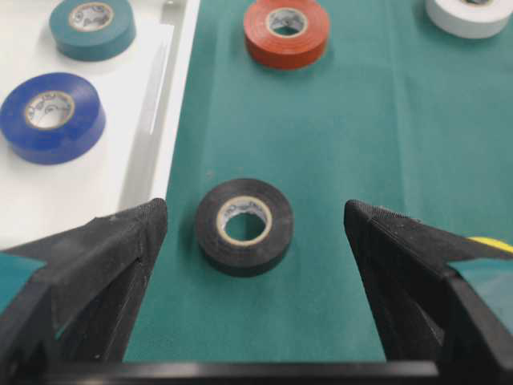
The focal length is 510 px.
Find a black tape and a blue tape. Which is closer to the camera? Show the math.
Black tape: pixel (237, 258), depth ≈ 32.5 cm
Blue tape: pixel (52, 116), depth ≈ 40.0 cm
Compare the depths: 32.5 < 40.0
Closer: black tape
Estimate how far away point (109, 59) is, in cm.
43.5
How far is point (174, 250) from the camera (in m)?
0.347
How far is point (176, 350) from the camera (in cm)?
31.3
